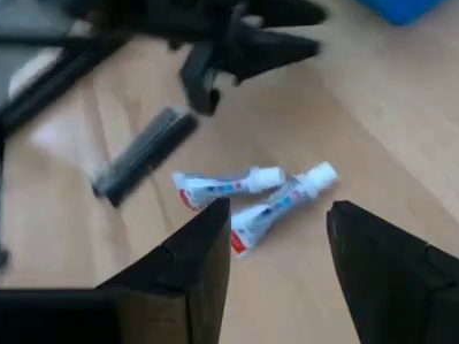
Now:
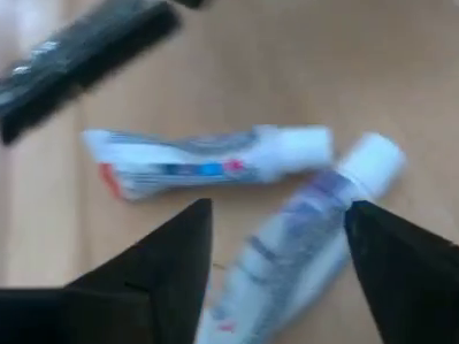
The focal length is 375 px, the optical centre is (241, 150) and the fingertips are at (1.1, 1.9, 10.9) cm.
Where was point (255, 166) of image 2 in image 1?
[249, 185]
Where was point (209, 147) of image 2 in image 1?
[228, 179]
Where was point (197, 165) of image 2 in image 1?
[222, 186]
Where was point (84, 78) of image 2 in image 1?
[152, 162]
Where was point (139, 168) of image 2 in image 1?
[197, 189]
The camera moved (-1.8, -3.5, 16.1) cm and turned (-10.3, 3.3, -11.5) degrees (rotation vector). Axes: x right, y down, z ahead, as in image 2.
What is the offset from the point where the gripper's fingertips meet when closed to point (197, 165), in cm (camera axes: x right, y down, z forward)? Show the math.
Match in image 1: (222, 186)
Lens distortion: small
Without the rotation = (222, 186) rotated by (10.3, -3.3, 11.5) degrees = (200, 112)
Shift in y = 112 − 165 = -53 px
Pixels from centre = 112 − 150 = -38 px
Depth = (focal length × move down − pixels from centre × move ahead) / shift = (375 × (-3.5) − (-38) × 16.1) / (-53) = (-1312.5 − (-611.8)) / (-53) = -700.7 / (-53) = 13.2 cm
Right of the camera = (x − centre x) × depth / focal length = (197 − 241) × 13.2 / 375 = -1.5 cm
Down from the camera = (y − centre y) × depth / focal length = (165 − 150) × 13.2 / 375 = 0.5 cm
Offset = (right, down, depth) − fingertips = (-1.5, 0.5, 13.2) − (1.1, 1.9, 10.9) = (-2.6, -1.4, 2.3) cm
If I closed now, would that point be between the fingertips? no
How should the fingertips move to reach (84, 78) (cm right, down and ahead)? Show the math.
Match in image 1: (152, 162)
Lens distortion: small
Without the rotation = (152, 162) rotated by (10.3, -3.3, 11.5) degrees = (134, 73)
Shift in x = 134 − 84 = 50 px
Pixels from centre = 134 − 241 = -107 px
Depth = (focal length × move right − pixels from centre × move ahead) / shift = (375 × (-1.8) − (-107) × 16.1) / 50 = (-675 − (-1722.7)) / 50 = 1047.7 / 50 = 21.0 cm
Right of the camera = (x − centre x) × depth / focal length = (84 − 241) × 21.0 / 375 = -8.8 cm
Down from the camera = (y − centre y) × depth / focal length = (78 − 150) × 21.0 / 375 = -4.0 cm
Offset = (right, down, depth) − fingertips = (-8.8, -4.0, 21.0) − (1.1, 1.9, 10.9) = (-9.9, -5.9, 10.1) cm
If I closed now, would that point be between the fingertips? no
